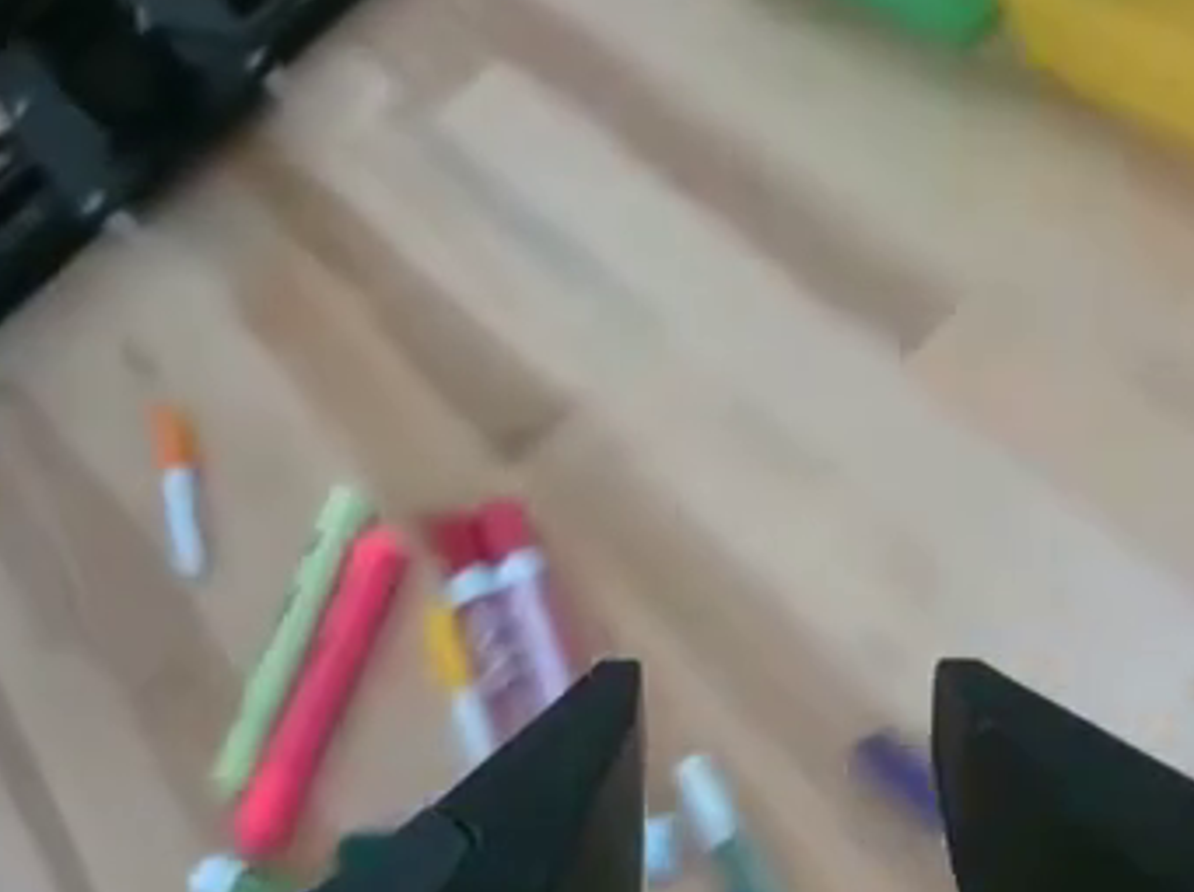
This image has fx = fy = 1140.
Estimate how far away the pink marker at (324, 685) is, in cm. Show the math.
Physical size ~ 13.0 cm
Edges: (247, 858), (393, 533)
Apparent size = sqrt((393 - 247)**2 + (858 - 533)**2) = 356 px
Depth = focal length * physical size / apparent size = 1140 * 13.0 / 356 = 41.6 cm
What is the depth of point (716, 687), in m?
0.388
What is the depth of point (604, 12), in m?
0.536
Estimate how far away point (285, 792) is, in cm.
41.2
